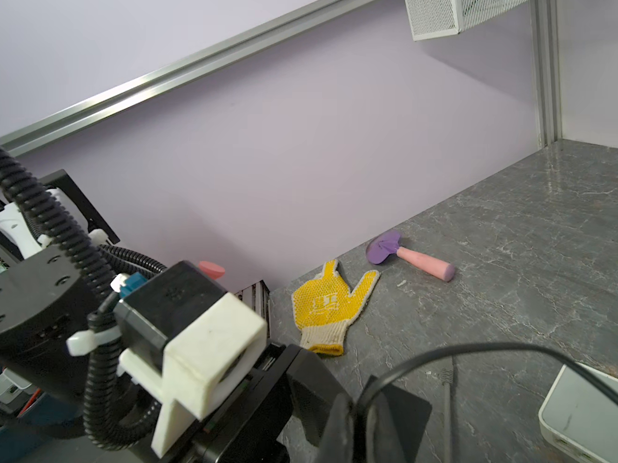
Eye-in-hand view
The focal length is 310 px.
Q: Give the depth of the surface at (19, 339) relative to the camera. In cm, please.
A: 16.1
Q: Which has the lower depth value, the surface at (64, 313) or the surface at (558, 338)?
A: surface at (64, 313)
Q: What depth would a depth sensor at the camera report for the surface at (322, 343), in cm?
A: 43.6
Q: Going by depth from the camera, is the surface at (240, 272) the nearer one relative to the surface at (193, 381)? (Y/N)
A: N
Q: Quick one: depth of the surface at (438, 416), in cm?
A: 30.1
